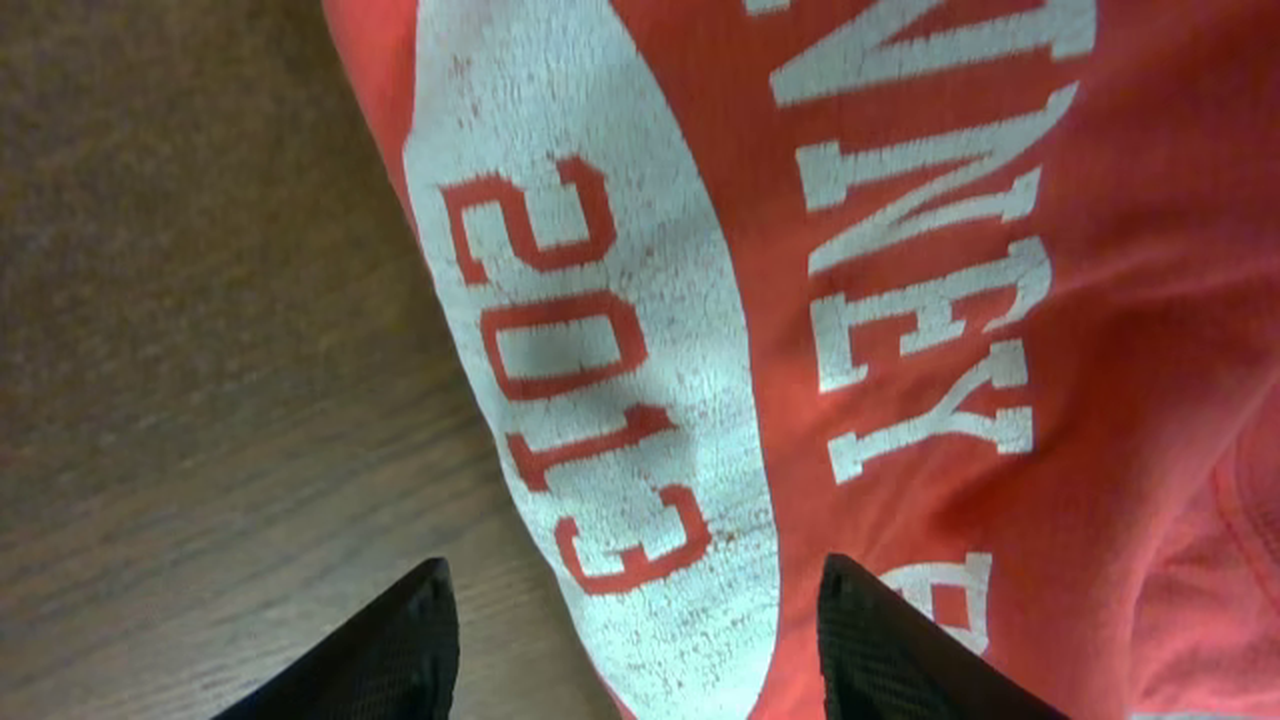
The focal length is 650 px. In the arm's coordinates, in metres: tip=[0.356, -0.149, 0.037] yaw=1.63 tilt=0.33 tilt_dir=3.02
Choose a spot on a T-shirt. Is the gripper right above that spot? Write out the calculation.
T-shirt: at (851, 243)
Spot straight below the gripper: (629, 533)
Error right in the picture ≈ 0.035 m
Error up in the picture ≈ 0.052 m
Picture right, in the arm's axes = (cos(yaw), sin(yaw)) = (cos(1.63), sin(1.63)) = (-0.059, 0.998)
Picture up, in the arm's axes = (-sin(yaw), cos(yaw)) = (-0.998, -0.059)
Move = error right · picture right + error up · picture up = 0.035 · (-0.059, 0.998) + 0.052 · (-0.998, -0.059) = (-0.054, 0.032) m
New position = tip + move = (0.356, -0.149) + (-0.054, 0.032) = (0.302, -0.117) m
Length of the move = √((-0.054)² + 0.032²) = 0.063 m
Lined up (within 0.02 m)? 0.063 ≥ 0.02, so no
